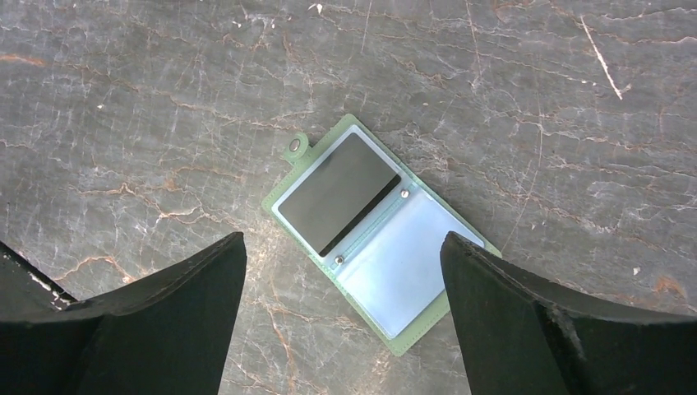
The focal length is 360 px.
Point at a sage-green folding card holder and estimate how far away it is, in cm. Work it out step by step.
Pixel: (378, 259)
Edges: (323, 271), (417, 177)
Apparent size = √((417 - 323)² + (271 - 177)²) = 133 px
Physical size ≈ 10.2 cm
Depth = focal length · physical size / apparent size = 360 · 10.2 / 133 = 27.6 cm
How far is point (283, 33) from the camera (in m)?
0.301
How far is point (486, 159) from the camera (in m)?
0.266
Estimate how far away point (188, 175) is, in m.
0.308
